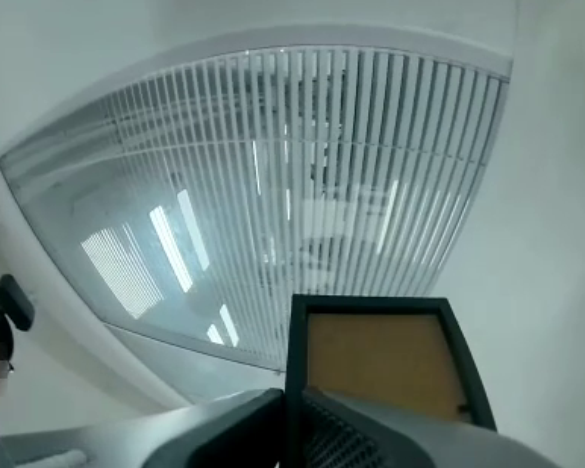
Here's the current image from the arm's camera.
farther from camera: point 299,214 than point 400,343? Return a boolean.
true
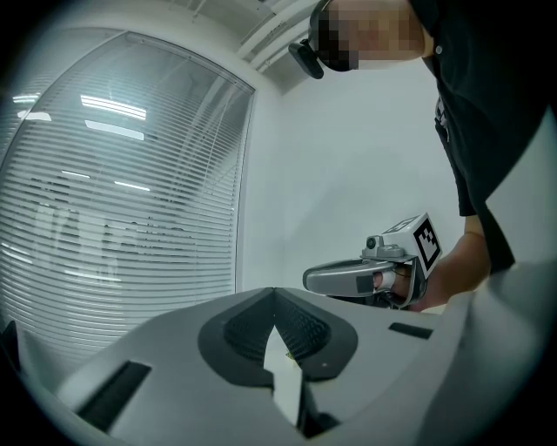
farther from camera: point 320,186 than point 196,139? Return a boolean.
true
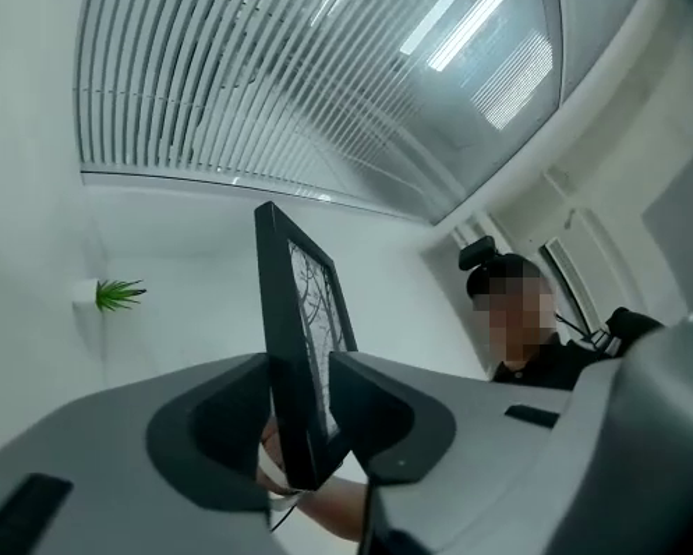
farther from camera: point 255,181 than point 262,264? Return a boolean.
true
